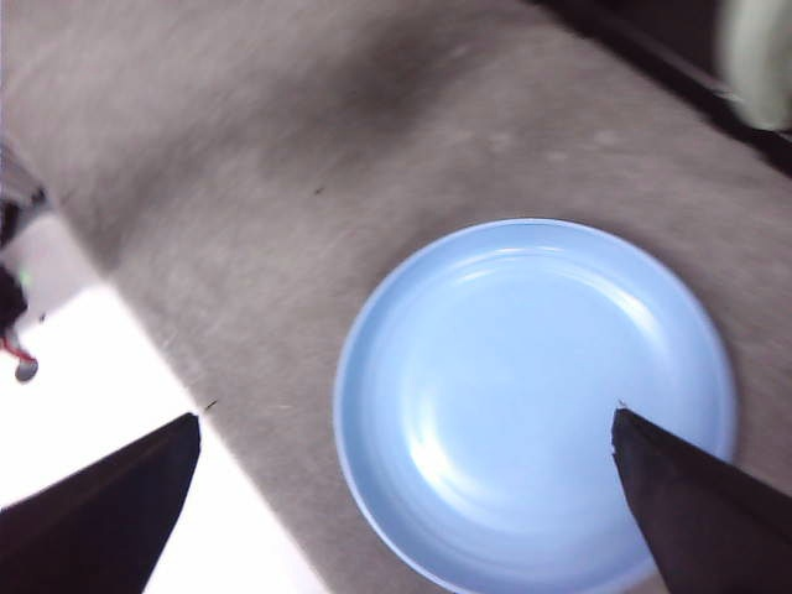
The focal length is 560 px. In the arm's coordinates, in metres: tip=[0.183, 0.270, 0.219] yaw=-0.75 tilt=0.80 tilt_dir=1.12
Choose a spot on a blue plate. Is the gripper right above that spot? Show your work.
Blue plate: at (493, 355)
Going straight down, the gripper lands at: (508, 482)
Gap right in the image ≈ -0.003 m
Gap up in the image ≈ 0.067 m
Image right, in the arm's axes = (cos(yaw), sin(yaw)) = (cos(-0.75), sin(-0.75)) = (0.732, -0.682)
Image up, in the arm's axes = (-sin(yaw), cos(yaw)) = (0.682, 0.732)
Move = gap right * image right + gap up * image up = -0.003 * (0.732, -0.682) + 0.067 * (0.682, 0.732) = (0.043, 0.051) m
Goal = tip + move = (0.183, 0.270) + (0.043, 0.051) = (0.226, 0.321) m
Distance to move = sqrt(0.043^2 + 0.051^2) = 0.067 m
Lined up (within 0.02 m)? 0.067 >= 0.02, so no
